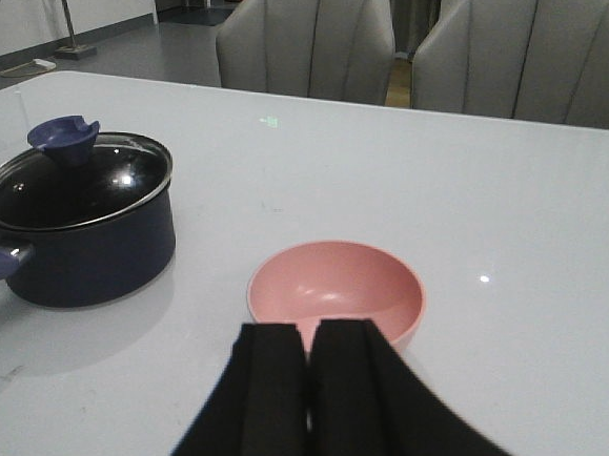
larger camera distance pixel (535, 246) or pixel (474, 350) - Pixel (535, 246).
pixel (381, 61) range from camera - 49.4 inches.
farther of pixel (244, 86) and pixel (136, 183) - Pixel (244, 86).
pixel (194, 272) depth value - 19.9 inches.
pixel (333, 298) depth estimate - 17.7 inches.
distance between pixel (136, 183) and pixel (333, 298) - 8.1 inches.
